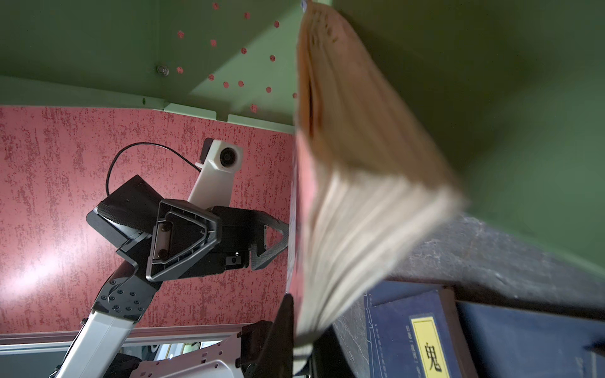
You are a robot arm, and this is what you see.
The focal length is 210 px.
Along the approach axis only, how far from the fingertips to the yellow title label at (425, 328)? A rough figure will do.
Answer: roughly 4cm
Identify whether the yellow title label at (425, 328) is left or right of the gripper in the image.
Answer: right
Work out whether, in its camera frame, the gripper shifts up or down to point straight at the yellow title label at (425, 328).
Answer: down
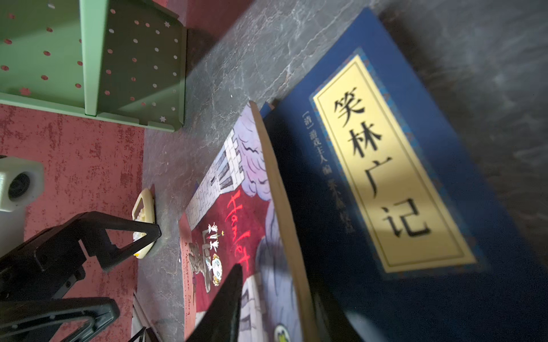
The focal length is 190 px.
Along the approach axis only, how far from the fingertips to the book at (237, 226)? A rough figure will do.
Answer: roughly 3cm
Identify whether the yellow title label at (417, 239) is left or right of the gripper in the image.
Answer: right
Work out whether, in its camera frame, the gripper shifts up or down to point straight at the yellow title label at (417, 239).
Answer: up
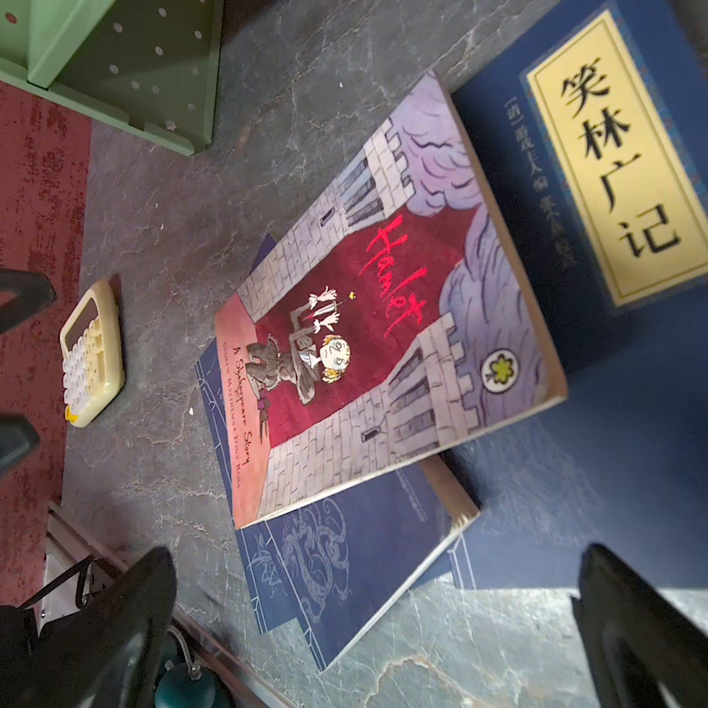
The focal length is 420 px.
Along the approach axis only, how far from the fingertips to the yellow title label at (646, 221)? A rough figure will do.
Answer: roughly 7cm
Identify whether the yellow title label at (646, 221) is left or right of the gripper in the image.
Answer: right
Work out whether, in its camera frame, the gripper shifts up or down to point straight at the top book at (384, 343).
Answer: up
